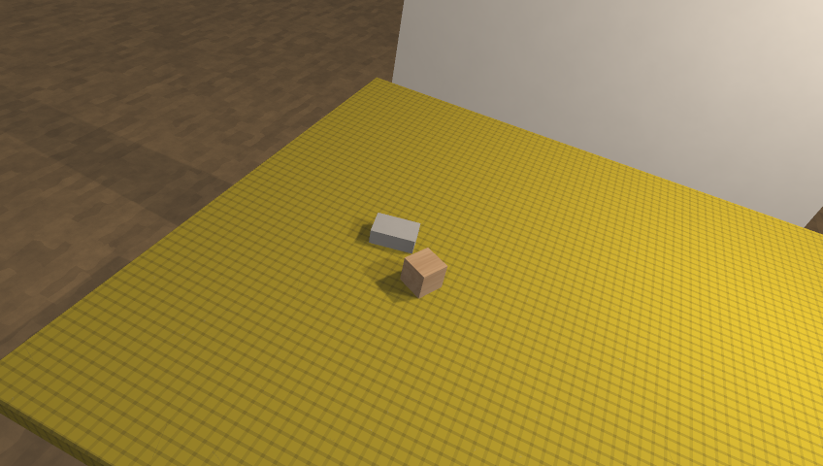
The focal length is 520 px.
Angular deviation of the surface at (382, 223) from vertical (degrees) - 90°
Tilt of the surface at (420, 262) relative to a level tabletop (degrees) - 0°
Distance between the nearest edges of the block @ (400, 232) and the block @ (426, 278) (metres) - 0.03 m
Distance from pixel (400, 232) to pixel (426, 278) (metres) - 0.09 m
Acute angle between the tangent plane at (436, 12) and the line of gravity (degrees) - 0°
